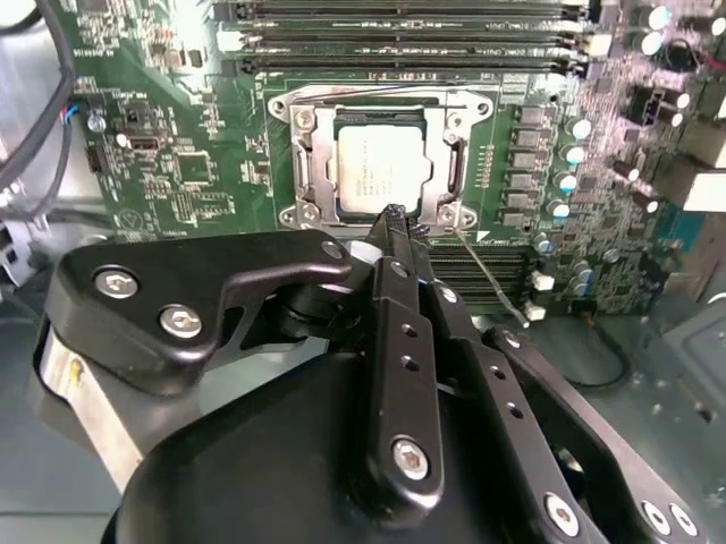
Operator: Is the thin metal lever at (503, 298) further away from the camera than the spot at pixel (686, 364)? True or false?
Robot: True.
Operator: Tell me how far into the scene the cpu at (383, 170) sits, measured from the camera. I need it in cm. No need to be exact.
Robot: About 21 cm.
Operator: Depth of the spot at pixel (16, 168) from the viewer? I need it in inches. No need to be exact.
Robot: About 7 in.
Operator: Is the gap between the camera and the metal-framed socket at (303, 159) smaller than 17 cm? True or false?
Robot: False.
